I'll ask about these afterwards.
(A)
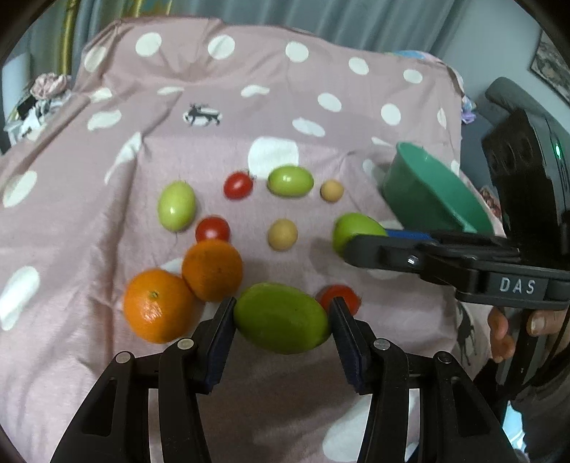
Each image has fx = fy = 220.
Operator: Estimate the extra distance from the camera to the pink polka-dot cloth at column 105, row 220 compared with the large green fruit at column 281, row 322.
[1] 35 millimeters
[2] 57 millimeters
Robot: [1] 35 millimeters
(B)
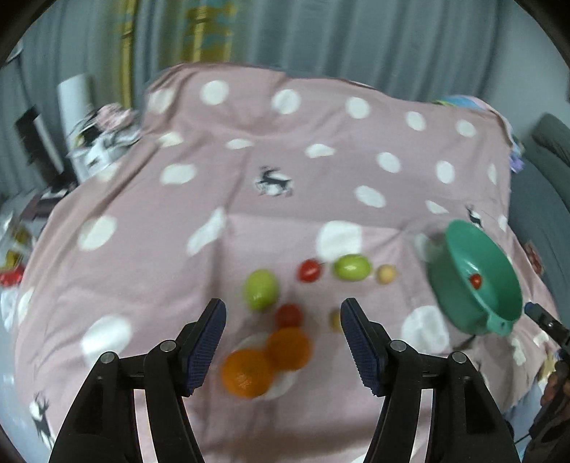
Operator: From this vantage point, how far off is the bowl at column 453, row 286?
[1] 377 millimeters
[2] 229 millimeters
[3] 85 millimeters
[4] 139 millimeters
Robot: [2] 229 millimeters
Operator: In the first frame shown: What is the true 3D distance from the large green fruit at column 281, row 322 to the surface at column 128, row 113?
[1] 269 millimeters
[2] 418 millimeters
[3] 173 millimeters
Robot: [2] 418 millimeters
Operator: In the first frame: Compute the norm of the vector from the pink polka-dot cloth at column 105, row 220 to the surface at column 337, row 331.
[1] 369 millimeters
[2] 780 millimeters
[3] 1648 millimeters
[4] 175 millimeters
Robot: [4] 175 millimeters
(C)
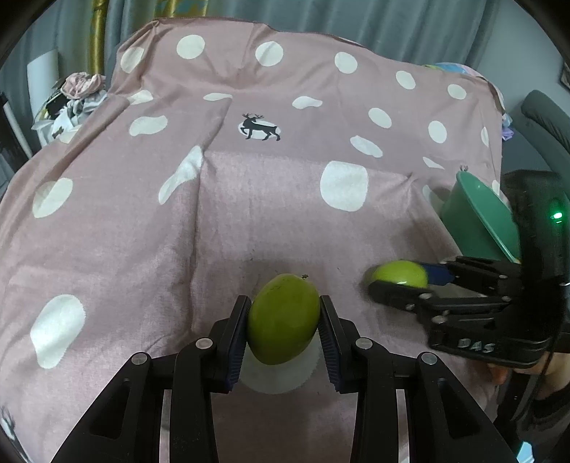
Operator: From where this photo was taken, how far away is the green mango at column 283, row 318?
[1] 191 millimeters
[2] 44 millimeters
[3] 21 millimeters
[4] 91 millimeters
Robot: [4] 91 millimeters
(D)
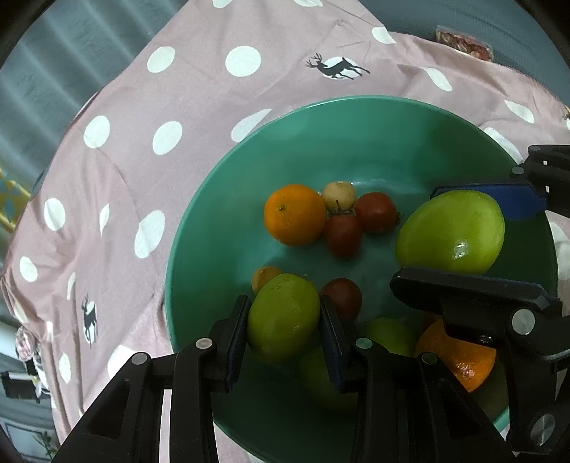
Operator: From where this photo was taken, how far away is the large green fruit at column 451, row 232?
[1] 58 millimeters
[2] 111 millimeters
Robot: [1] 58 millimeters
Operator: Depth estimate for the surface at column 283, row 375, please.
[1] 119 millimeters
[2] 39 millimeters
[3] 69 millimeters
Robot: [1] 119 millimeters
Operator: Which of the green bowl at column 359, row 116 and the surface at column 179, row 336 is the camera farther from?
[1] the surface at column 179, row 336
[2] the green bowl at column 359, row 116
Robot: [2] the green bowl at column 359, row 116
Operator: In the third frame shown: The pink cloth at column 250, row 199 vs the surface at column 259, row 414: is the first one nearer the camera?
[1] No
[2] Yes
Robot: [1] No
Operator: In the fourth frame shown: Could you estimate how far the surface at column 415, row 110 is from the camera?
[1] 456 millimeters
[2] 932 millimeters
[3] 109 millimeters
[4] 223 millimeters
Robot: [3] 109 millimeters
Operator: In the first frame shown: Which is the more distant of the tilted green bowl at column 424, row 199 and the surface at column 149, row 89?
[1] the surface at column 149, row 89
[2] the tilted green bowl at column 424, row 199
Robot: [1] the surface at column 149, row 89
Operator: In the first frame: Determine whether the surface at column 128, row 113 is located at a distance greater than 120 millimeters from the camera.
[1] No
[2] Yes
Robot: [2] Yes
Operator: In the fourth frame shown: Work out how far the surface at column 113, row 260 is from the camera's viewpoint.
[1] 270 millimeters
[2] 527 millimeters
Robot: [1] 270 millimeters
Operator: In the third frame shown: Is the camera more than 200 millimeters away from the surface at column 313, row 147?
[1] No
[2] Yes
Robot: [2] Yes
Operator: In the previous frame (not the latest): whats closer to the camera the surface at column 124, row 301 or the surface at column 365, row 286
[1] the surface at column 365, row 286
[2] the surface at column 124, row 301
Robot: [2] the surface at column 124, row 301
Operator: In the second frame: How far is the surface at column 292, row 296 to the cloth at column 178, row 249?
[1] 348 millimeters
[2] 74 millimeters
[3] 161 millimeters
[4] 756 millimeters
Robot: [3] 161 millimeters
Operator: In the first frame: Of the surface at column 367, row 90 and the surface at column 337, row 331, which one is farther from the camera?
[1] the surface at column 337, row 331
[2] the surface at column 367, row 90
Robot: [2] the surface at column 367, row 90
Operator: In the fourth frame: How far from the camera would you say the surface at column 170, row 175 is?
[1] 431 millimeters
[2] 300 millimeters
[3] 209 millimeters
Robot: [2] 300 millimeters
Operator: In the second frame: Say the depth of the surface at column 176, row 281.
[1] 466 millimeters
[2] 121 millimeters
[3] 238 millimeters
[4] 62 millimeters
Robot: [3] 238 millimeters
